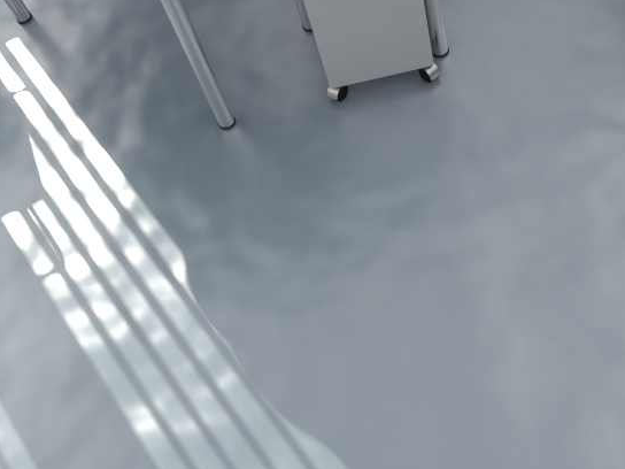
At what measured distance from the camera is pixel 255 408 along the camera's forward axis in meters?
2.93

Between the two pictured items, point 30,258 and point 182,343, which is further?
point 30,258

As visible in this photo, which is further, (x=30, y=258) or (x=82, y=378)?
(x=30, y=258)

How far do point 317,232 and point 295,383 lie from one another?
50cm

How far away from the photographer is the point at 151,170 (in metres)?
3.45

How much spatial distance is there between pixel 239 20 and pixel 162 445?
5.28 ft

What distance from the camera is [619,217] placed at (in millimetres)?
3000

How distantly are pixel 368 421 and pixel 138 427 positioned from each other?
68cm

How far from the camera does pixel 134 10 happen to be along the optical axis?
386 cm

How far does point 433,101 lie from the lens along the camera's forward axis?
3356 millimetres

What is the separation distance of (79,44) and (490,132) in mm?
1601

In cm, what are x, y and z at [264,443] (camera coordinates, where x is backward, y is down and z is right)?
(-287, 59, -13)

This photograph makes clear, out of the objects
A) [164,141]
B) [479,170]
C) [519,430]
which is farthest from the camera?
[164,141]

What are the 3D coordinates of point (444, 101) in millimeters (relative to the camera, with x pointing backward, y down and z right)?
(-3348, -437, 433)

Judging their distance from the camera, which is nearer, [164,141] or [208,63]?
[208,63]

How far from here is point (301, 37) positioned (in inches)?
143

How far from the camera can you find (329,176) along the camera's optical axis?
10.8 feet

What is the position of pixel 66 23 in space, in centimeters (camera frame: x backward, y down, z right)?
(-391, -81, -94)

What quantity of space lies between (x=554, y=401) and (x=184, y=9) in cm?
154

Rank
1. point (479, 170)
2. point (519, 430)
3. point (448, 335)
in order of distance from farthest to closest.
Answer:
point (479, 170) > point (448, 335) > point (519, 430)

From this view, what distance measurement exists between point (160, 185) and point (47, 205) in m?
0.40

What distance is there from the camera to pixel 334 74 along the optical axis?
3.32m

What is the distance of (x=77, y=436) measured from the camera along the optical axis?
300cm
